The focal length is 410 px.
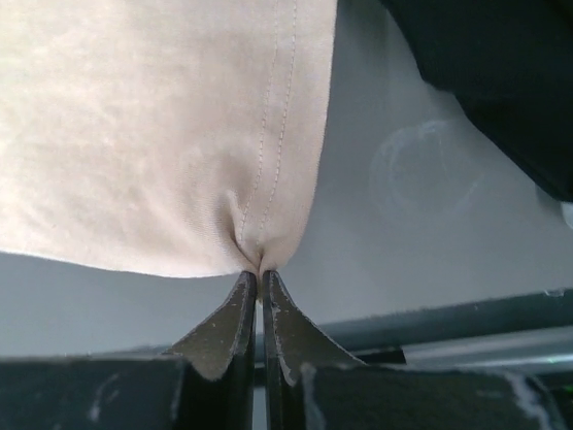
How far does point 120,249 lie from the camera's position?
0.632ft

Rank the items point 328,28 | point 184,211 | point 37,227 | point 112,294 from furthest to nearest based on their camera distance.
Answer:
point 112,294
point 37,227
point 184,211
point 328,28

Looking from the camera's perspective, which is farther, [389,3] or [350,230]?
[350,230]

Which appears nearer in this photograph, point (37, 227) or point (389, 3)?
point (389, 3)

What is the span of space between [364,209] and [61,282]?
0.574 ft

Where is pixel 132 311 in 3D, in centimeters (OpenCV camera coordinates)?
(-8.9, 5.6, 22.9)

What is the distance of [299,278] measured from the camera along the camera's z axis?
0.204m

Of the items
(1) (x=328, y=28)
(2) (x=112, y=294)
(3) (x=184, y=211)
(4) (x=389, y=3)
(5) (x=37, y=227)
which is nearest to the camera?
(4) (x=389, y=3)

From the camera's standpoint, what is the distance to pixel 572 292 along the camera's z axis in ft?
0.623

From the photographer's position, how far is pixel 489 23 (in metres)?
0.102

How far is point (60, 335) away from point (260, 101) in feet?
0.651

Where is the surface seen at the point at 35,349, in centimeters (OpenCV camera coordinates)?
(-16.5, 8.8, 25.4)

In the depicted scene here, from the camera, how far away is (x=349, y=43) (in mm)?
156

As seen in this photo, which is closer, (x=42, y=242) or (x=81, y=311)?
(x=42, y=242)

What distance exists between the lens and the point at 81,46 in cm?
16.5

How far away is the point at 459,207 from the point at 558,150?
56mm

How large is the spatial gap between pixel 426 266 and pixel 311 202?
0.205 feet

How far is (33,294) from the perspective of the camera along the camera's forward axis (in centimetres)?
23.3

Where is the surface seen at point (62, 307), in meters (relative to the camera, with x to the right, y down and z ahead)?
(-0.135, 0.056, 0.235)

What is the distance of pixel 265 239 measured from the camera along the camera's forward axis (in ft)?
0.510

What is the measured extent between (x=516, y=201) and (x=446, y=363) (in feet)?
0.314

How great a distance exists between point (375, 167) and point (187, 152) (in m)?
0.081

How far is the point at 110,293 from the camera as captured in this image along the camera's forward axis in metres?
0.225
